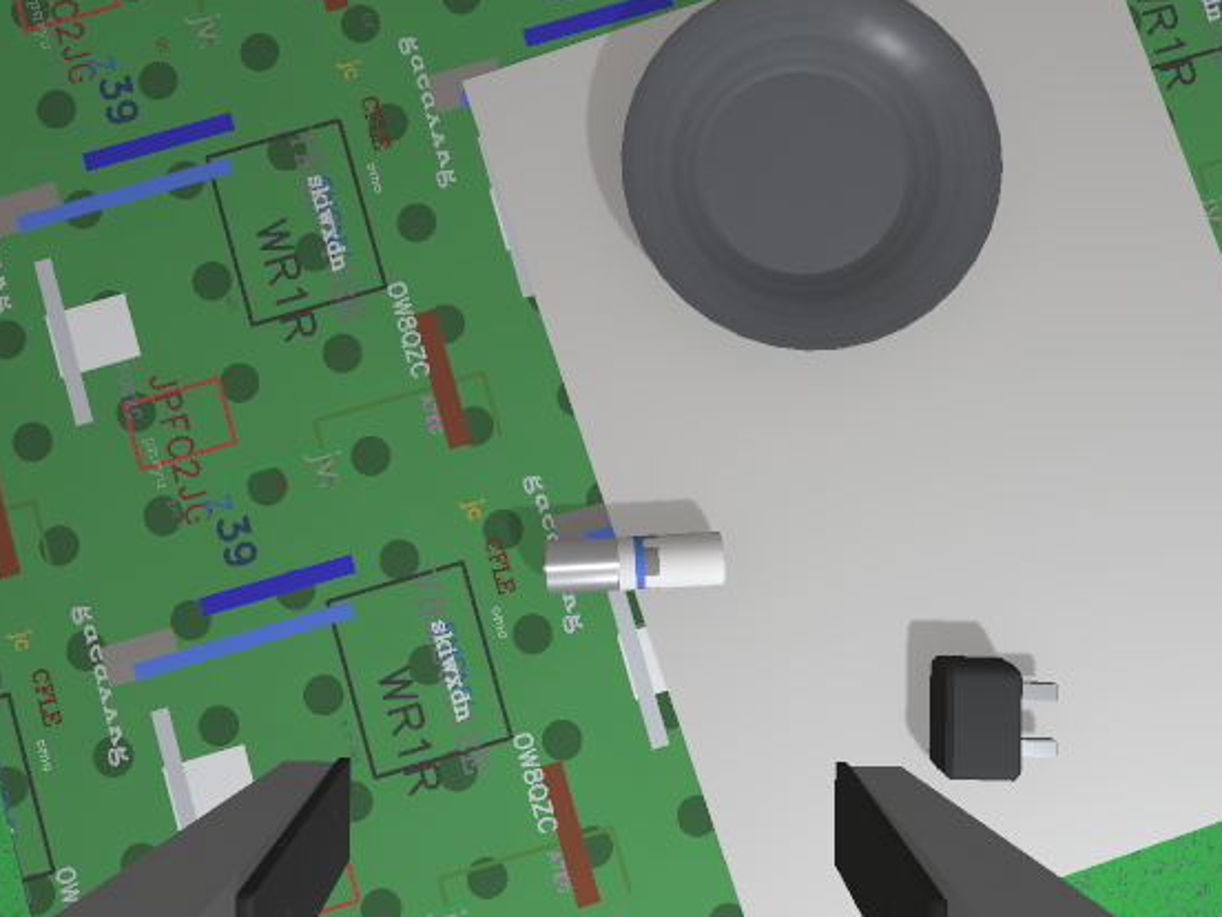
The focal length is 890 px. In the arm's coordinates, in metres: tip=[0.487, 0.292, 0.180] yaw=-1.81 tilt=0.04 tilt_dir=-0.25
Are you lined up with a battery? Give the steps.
Battery: pixel (634, 563)
Going straight down, the gripper lands at: (594, 571)
Offset right in the picture ≈ 0.015 m
Offset up in the picture ≈ 0.004 m
Picture right, in the arm's axes = (cos(yaw), sin(yaw)) = (cos(-1.81), sin(-1.81)) = (-0.237, -0.972)
Picture up, in the arm's axes = (-sin(yaw), cos(yaw)) = (0.972, -0.237)
Move = offset right × picture right + offset up × picture up = 0.015 × (-0.237, -0.972) + 0.004 × (0.972, -0.237) = (0.000, -0.016) m
New position = tip + move = (0.487, 0.292) + (0.000, -0.016) = (0.487, 0.276) m
Length of the move = √(0.000² + (-0.016)²) = 0.016 m
Lined up (within 0.02 m)? 0.016 < 0.02, so yes
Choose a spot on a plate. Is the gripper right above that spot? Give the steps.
Plate: pixel (811, 162)
Going straight down, the gripper lands at: (594, 571)
Offset right in the picture ≈ 0.088 m
Offset up in the picture ≈ 0.168 m
Picture right, in the arm's axes = (cos(yaw), sin(yaw)) = (cos(-1.81), sin(-1.81)) = (-0.237, -0.972)
Picture up, in the arm's axes = (-sin(yaw), cos(yaw)) = (0.972, -0.237)
Move = offset right × picture right + offset up × picture up = 0.088 × (-0.237, -0.972) + 0.168 × (0.972, -0.237) = (0.142, -0.125) m
New position = tip + move = (0.487, 0.292) + (0.142, -0.125) = (0.629, 0.167) m
Length of the move = √(0.142² + (-0.125)²) = 0.189 m
Lined up (within 0.02 m)? 0.189 ≥ 0.02, so no
